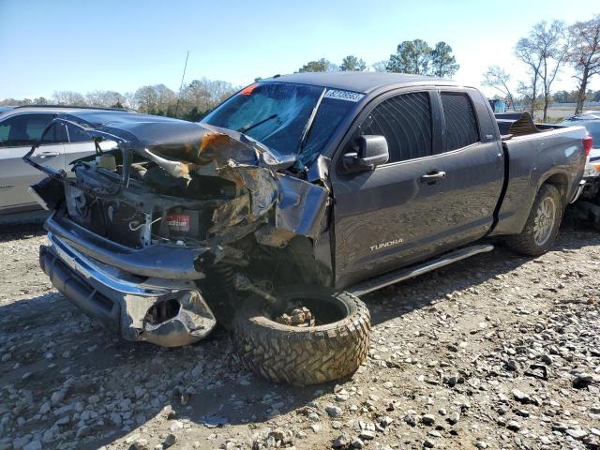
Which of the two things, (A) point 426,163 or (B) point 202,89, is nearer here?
(A) point 426,163

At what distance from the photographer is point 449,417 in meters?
2.88

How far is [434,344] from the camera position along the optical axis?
3762 millimetres

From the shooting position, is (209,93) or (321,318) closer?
(321,318)

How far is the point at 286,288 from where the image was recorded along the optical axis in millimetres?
3602

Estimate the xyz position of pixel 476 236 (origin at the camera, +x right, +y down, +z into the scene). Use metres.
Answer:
(1.71, 0.11, 4.82)

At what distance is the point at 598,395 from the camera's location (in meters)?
3.09

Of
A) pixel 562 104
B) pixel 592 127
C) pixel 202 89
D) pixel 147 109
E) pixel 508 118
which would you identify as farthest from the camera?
pixel 562 104

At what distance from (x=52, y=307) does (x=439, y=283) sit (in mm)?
3606

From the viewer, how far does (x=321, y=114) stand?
369cm

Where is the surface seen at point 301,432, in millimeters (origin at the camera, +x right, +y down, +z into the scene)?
(8, 1141, 2730)

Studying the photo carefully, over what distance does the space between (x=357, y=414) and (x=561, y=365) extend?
1582mm

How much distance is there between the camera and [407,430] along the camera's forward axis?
2.77 m

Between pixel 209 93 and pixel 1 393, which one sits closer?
pixel 1 393

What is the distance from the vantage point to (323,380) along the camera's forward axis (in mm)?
3105

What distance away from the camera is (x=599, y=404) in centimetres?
300

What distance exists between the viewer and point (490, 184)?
182 inches

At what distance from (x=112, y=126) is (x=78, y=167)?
1.15 m

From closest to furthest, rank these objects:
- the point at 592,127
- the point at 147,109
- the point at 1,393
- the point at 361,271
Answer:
1. the point at 1,393
2. the point at 361,271
3. the point at 592,127
4. the point at 147,109

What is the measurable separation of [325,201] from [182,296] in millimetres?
1019

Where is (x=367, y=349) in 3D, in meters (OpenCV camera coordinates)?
(0.45, 0.83, 3.33)

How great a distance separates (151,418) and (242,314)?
815mm

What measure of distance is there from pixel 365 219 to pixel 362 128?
0.67 meters
